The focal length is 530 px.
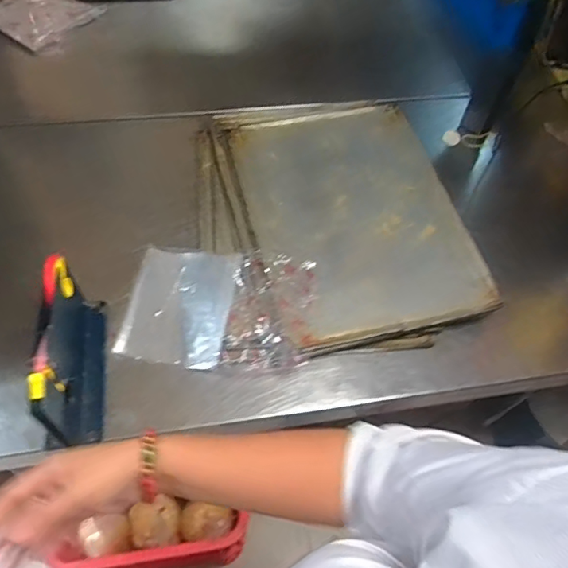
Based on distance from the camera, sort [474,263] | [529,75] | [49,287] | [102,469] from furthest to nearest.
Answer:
[529,75]
[474,263]
[49,287]
[102,469]

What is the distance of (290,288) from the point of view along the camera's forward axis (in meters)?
0.770

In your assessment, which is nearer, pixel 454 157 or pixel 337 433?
pixel 337 433

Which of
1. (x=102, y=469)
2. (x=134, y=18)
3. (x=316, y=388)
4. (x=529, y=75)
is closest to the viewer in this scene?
(x=102, y=469)

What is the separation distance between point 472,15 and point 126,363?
107.9 cm

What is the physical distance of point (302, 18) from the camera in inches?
55.41

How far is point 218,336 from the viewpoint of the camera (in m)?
0.745

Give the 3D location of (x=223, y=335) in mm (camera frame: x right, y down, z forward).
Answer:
(-85, 72, 746)

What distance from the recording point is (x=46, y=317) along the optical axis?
61.6 cm

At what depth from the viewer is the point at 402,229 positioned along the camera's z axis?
84.1 cm

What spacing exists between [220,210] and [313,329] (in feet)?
0.877

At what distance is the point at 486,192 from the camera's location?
1086 millimetres

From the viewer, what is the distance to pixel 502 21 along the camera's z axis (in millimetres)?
1135

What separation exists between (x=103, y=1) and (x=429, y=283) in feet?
3.297

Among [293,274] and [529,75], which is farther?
[529,75]

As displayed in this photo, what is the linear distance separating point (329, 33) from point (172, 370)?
3.495ft

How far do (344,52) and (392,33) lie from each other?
131 millimetres

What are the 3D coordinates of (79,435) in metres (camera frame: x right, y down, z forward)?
(-0.253, 0.188, 0.658)

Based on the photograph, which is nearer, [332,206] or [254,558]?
[332,206]

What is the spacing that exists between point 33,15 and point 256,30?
0.582 m

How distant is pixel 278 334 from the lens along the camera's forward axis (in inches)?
28.89

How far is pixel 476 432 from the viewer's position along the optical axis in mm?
1363

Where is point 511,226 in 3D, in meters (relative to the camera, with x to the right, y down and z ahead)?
(0.473, -0.120, 1.103)
